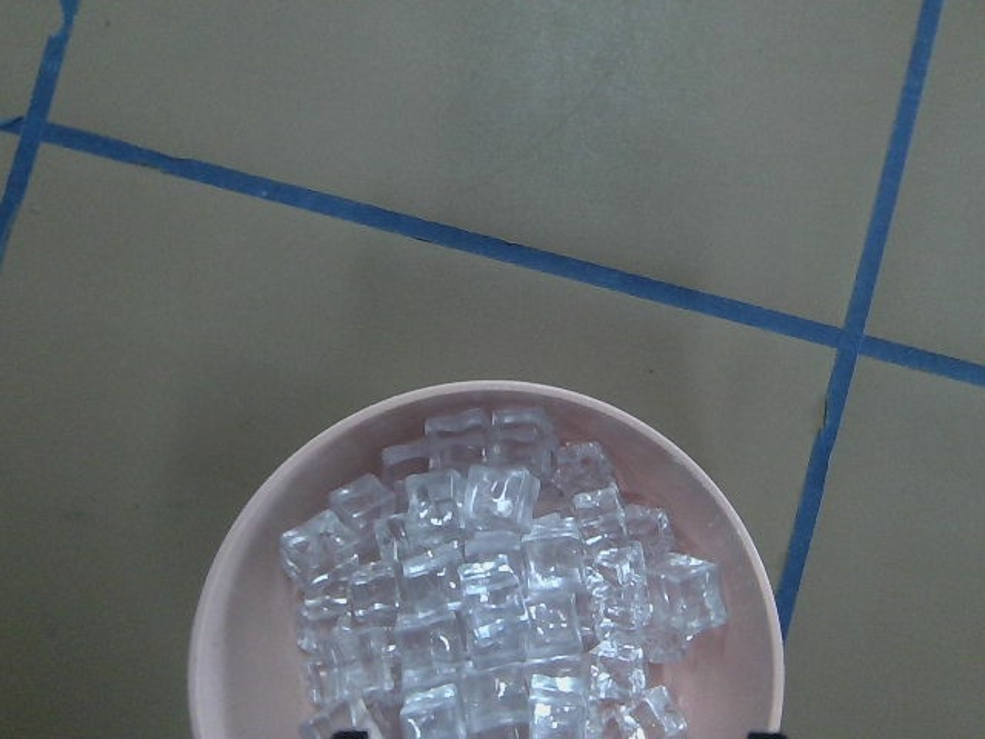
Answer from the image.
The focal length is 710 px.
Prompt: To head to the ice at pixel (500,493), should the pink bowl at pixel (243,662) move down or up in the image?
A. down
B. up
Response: B. up

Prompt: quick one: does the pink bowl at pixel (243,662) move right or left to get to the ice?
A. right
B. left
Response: A. right

